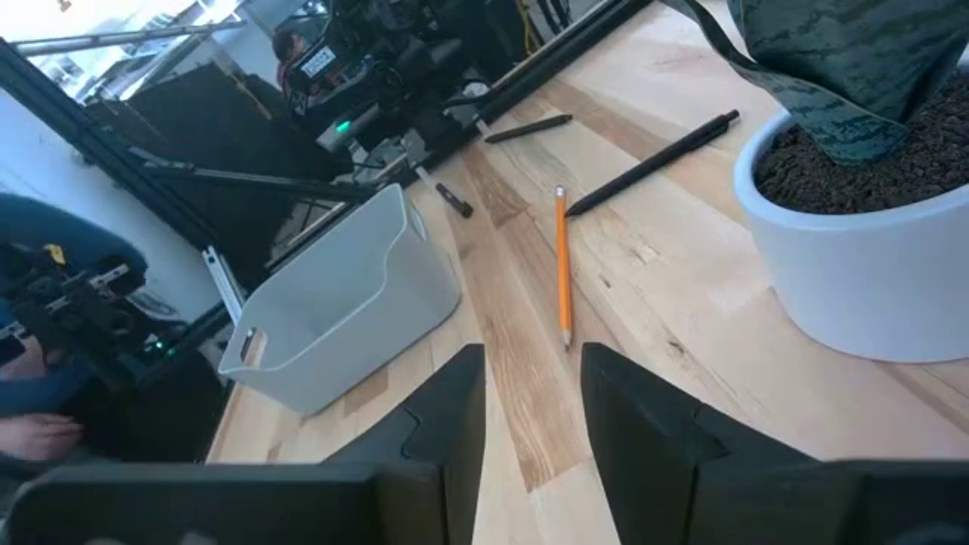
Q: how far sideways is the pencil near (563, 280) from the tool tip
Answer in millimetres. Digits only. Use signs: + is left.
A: -41
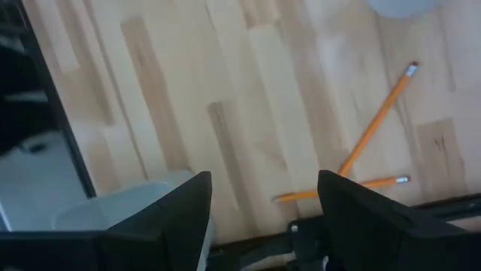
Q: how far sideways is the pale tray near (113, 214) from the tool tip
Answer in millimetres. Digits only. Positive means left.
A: 230
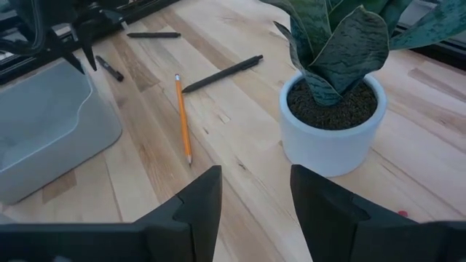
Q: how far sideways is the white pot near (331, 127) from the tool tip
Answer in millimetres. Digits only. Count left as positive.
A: -74
